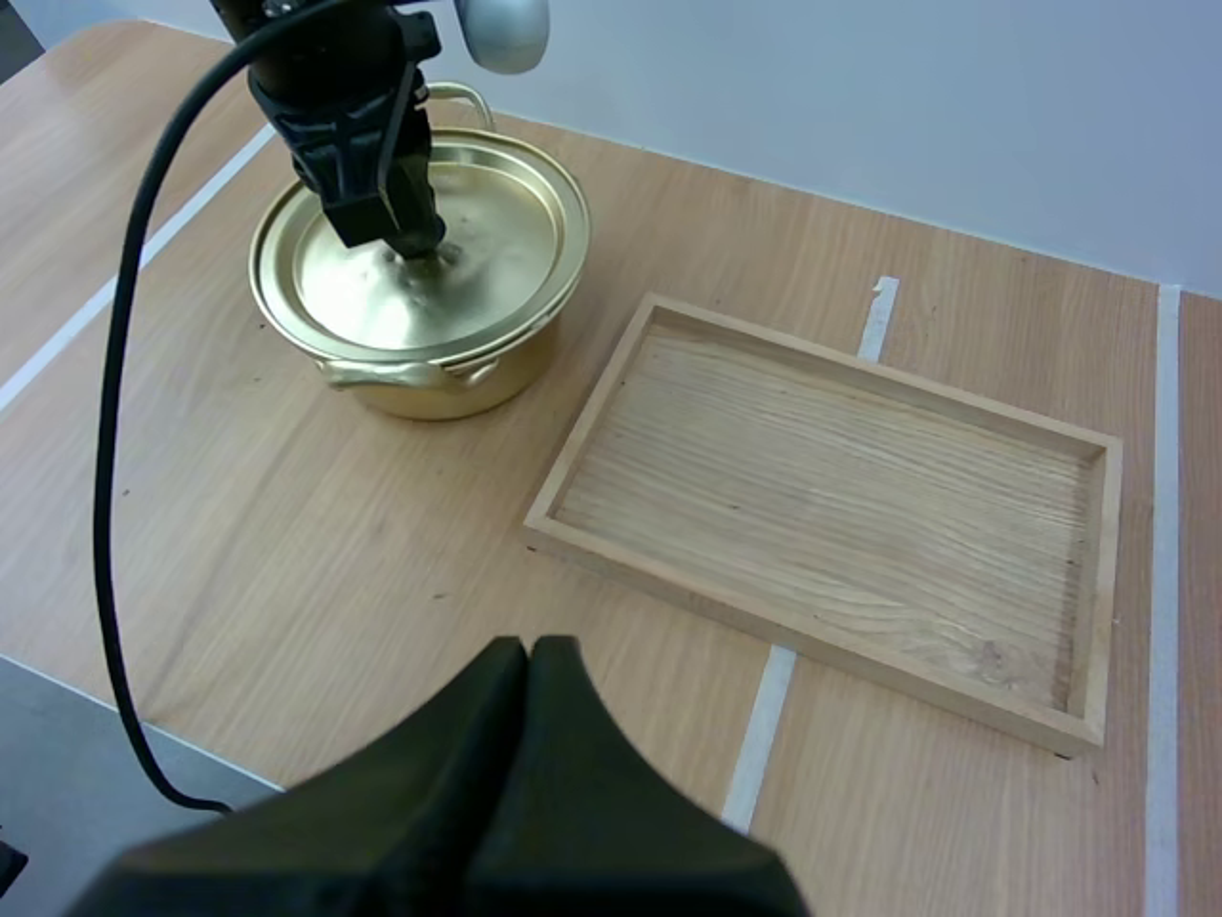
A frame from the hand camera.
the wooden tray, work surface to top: 0.025 m
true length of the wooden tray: 0.261 m
